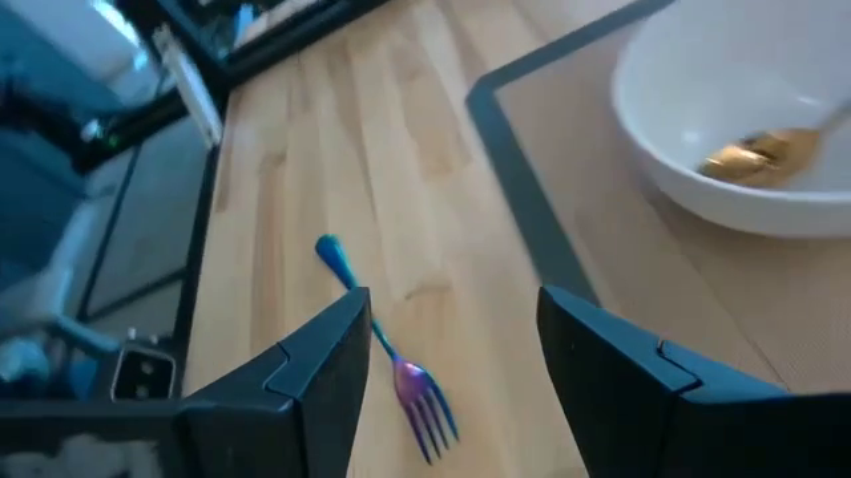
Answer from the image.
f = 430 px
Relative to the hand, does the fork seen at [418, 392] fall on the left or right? For the fork seen at [418, 392], it's left.
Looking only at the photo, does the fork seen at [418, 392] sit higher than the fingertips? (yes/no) No.
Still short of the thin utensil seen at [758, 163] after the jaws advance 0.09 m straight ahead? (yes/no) Yes.
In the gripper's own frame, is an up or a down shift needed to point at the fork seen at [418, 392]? You'd move down.
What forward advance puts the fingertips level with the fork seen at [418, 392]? 107 mm along the approach axis.
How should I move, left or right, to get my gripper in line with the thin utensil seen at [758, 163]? Pretty sure it's right.
